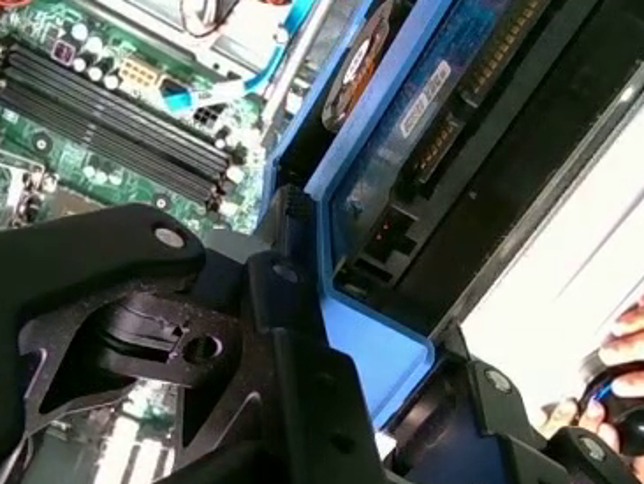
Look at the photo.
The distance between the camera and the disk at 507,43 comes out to 124 mm.
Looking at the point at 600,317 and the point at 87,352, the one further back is the point at 600,317.
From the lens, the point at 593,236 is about 450 mm away.
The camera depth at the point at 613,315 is 474 mm.
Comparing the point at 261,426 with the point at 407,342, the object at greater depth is the point at 407,342.
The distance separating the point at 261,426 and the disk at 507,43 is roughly 79 mm.
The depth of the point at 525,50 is 123 mm.
